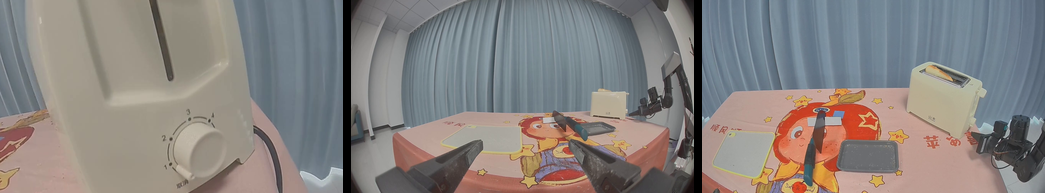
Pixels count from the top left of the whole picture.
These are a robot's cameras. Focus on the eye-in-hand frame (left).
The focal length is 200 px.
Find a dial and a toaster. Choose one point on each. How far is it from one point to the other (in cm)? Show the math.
Dial: at (196, 148), depth ≈ 9.9 cm
Toaster: at (133, 63), depth ≈ 9.2 cm
Difference in the image plane ≈ 5.1 cm
Depth difference = 9.9 - 9.2 = 0.7 cm
Total distance = √(difference in the image plane² + depth difference²) = √(5.1² + 0.7²) = 5.1 cm
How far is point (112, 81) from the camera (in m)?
0.09
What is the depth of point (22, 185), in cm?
17.4
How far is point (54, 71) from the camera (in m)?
0.07
